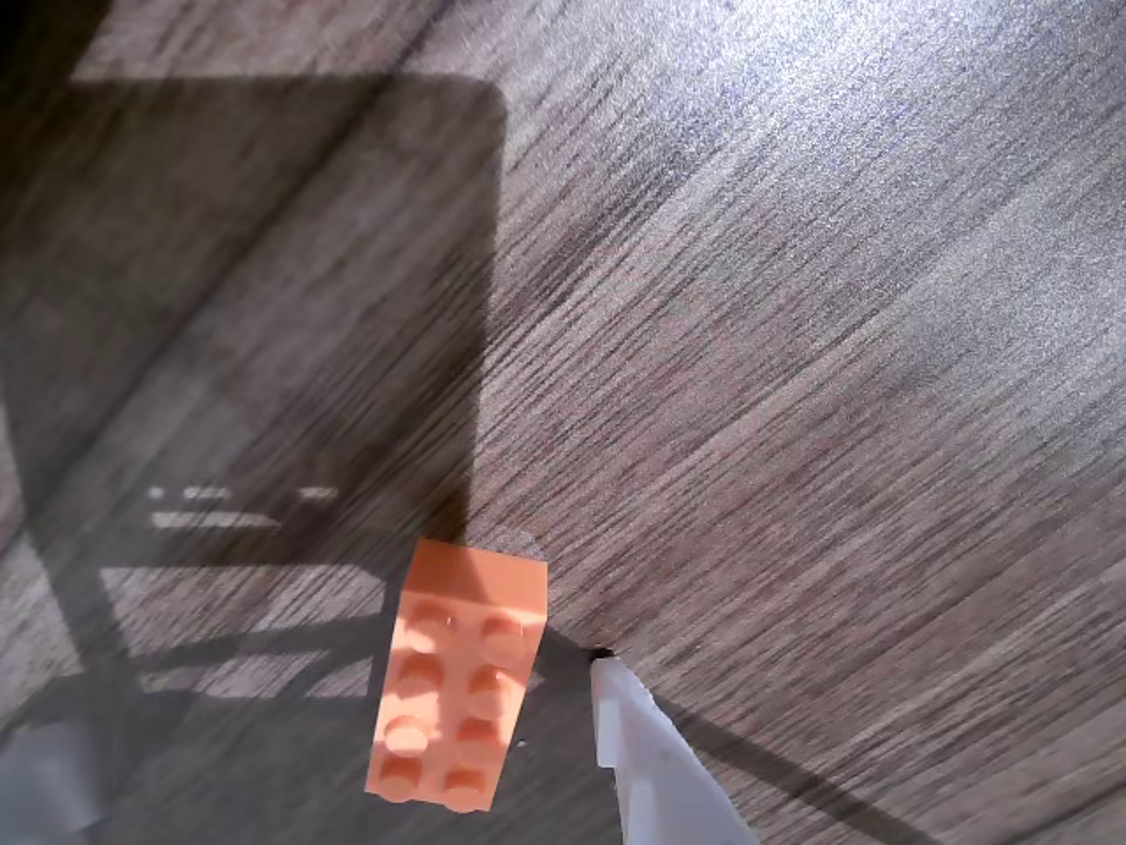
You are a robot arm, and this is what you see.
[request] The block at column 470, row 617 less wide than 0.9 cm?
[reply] no
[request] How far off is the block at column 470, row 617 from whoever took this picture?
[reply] It's roughly 8.5 cm from the lens.
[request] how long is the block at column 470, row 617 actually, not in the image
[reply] It comes to about 3.7 cm.
